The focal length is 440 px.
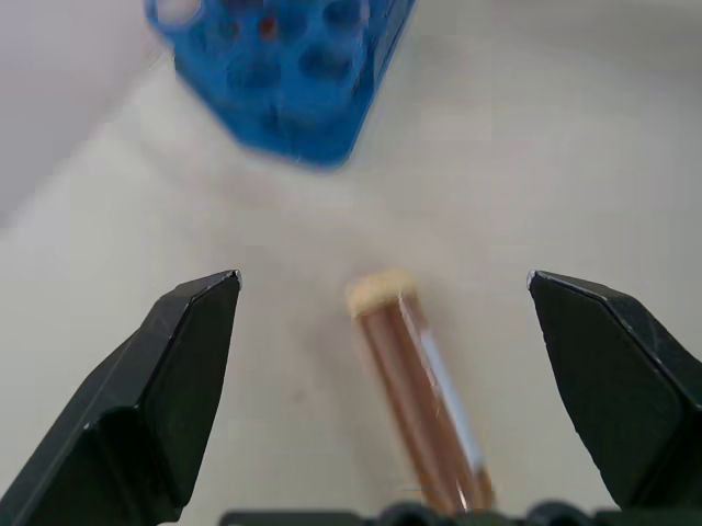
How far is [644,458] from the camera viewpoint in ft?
0.217

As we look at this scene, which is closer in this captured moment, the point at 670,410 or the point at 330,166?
the point at 670,410

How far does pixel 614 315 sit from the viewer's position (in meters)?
0.074

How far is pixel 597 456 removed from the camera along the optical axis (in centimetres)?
7.8

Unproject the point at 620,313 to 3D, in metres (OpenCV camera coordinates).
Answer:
(0.046, 0.009, 0.074)

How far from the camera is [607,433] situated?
75 mm

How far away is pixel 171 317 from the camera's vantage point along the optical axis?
0.072m

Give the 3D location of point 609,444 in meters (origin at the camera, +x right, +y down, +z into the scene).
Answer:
(0.045, 0.031, 0.074)

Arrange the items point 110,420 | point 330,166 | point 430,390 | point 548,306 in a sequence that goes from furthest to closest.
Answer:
point 330,166, point 430,390, point 548,306, point 110,420

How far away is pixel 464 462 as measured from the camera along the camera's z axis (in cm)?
17.5

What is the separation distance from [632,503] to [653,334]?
0.090 ft

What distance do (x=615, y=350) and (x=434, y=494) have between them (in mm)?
135

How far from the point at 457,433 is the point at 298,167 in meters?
0.169

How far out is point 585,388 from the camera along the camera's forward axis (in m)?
0.081

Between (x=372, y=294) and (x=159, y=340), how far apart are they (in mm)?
148

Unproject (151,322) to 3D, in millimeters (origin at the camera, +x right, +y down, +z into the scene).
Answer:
(-33, 10, 71)

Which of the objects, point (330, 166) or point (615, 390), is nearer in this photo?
point (615, 390)

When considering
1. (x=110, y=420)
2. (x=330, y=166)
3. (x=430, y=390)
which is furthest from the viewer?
(x=330, y=166)

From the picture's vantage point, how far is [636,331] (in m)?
0.070

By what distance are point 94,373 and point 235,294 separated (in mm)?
39

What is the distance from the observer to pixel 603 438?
0.076 m

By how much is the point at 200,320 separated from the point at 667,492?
0.259 ft
